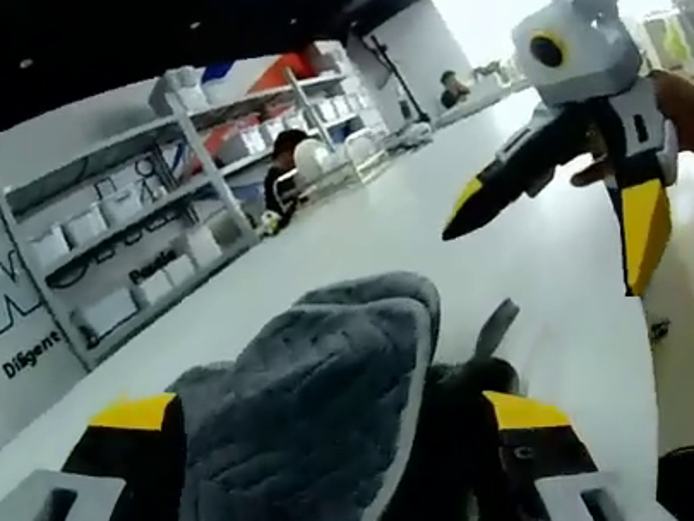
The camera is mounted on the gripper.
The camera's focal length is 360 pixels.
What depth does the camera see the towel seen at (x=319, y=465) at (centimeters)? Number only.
11.9
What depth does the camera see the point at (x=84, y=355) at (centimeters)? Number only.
159.1
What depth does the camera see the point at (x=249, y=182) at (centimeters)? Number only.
340.7
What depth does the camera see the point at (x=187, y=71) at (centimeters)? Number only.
255.8
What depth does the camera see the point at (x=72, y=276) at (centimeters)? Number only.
207.3
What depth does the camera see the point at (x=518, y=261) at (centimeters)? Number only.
27.5
